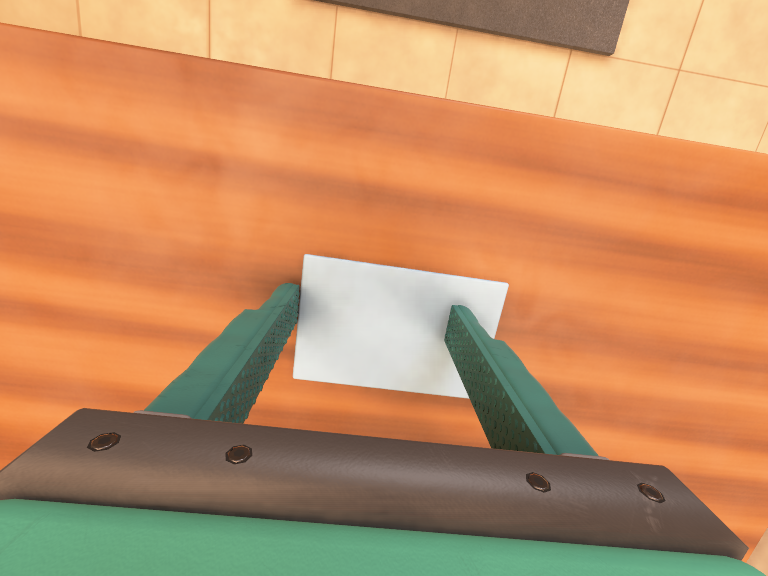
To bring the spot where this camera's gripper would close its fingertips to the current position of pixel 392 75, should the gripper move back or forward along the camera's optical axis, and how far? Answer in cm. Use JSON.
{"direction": "forward", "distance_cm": 68.9}

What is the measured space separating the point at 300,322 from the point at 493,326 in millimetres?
116

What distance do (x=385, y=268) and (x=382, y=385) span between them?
7.6 cm

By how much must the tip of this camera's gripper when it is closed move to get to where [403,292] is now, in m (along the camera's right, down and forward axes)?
(0.017, -0.012, -0.004)

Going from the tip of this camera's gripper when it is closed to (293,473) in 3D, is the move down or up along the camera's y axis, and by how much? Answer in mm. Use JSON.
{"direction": "down", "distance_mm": 18}

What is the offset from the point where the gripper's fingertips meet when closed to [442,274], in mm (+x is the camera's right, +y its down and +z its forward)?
(40, -23, -5)

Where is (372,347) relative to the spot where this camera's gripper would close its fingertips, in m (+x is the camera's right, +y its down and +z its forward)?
(-0.001, 0.021, 0.006)

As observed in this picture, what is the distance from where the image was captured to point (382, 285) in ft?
0.664

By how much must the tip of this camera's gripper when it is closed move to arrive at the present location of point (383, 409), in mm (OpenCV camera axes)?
(6, 65, 23)

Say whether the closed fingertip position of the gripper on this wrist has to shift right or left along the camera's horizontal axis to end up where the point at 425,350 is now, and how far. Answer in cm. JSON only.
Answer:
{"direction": "right", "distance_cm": 3.1}

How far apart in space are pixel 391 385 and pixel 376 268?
0.077 meters

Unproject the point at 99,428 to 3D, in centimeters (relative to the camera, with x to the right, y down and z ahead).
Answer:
(-5.4, 2.7, 6.7)

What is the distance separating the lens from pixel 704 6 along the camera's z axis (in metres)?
0.881

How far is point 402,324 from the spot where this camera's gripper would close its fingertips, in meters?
0.018

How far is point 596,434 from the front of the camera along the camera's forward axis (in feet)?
0.801

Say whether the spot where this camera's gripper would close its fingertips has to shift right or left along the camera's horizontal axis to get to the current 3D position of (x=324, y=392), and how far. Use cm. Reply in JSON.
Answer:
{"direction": "left", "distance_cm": 3.2}

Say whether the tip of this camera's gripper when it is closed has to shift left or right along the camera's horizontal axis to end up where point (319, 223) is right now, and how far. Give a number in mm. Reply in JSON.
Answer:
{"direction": "left", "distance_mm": 30}

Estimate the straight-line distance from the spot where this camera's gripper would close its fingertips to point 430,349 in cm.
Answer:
4.2

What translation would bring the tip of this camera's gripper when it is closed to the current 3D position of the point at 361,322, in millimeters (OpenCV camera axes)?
(-7, 5, 1)

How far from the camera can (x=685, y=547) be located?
62 millimetres
